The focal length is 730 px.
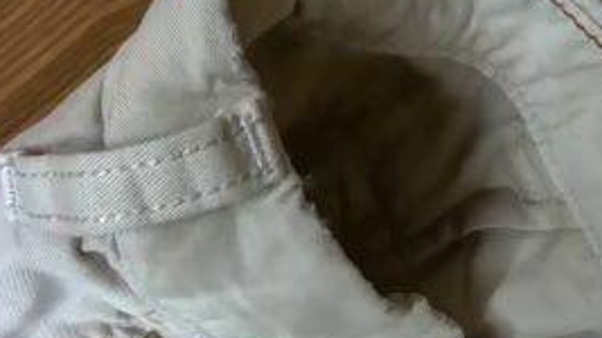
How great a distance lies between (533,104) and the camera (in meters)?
0.167

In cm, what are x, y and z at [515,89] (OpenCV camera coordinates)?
(5.0, -1.9, 16.7)

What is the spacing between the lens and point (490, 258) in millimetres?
178

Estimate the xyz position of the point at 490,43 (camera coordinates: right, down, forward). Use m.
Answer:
(0.044, -0.029, 0.165)

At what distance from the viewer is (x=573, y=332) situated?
16.9cm

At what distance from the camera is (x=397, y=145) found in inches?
7.39

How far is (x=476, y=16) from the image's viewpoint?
0.528ft

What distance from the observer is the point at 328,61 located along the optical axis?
0.181 metres

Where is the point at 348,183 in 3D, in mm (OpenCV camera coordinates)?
(13, 4, 195)

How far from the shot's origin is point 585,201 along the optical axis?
0.164 m

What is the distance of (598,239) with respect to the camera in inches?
6.47

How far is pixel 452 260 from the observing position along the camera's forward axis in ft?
0.601
